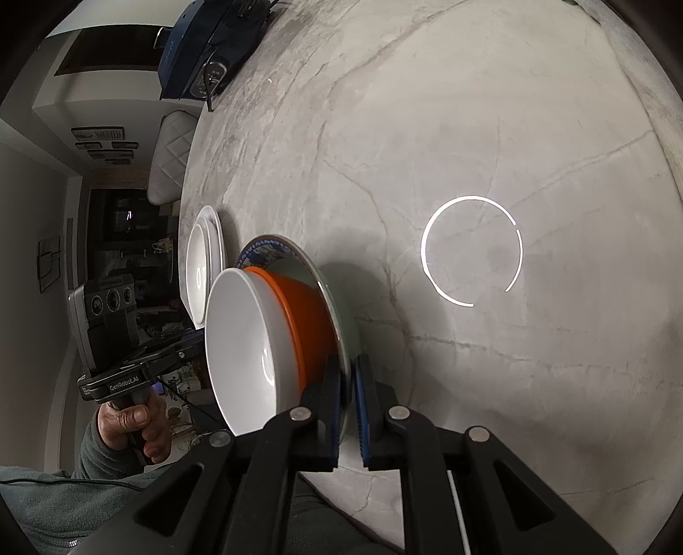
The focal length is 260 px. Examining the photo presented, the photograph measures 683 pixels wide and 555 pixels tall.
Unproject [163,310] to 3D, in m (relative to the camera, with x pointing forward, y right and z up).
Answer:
(3.770, -3.120, -0.244)

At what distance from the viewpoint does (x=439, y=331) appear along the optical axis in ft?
0.424

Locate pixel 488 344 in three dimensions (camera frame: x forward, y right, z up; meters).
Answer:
(0.110, 0.069, -0.023)

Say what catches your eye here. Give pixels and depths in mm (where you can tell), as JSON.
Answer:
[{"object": "orange bowl", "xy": [311, 307], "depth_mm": 134}, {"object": "dark blue appliance", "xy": [205, 47]}]

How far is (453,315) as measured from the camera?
0.123 metres

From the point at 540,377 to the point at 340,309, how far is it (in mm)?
102

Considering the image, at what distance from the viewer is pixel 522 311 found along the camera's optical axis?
0.318 ft

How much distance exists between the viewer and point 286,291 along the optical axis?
0.131 m

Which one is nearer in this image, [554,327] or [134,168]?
[554,327]

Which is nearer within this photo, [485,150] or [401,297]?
[485,150]

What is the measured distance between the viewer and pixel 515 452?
95mm

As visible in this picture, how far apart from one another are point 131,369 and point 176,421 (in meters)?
3.347

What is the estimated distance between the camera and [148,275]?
3.566m

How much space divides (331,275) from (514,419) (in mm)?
148

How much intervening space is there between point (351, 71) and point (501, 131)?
0.464 ft

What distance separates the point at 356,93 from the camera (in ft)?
0.509

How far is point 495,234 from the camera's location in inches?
4.10

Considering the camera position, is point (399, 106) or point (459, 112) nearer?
point (459, 112)
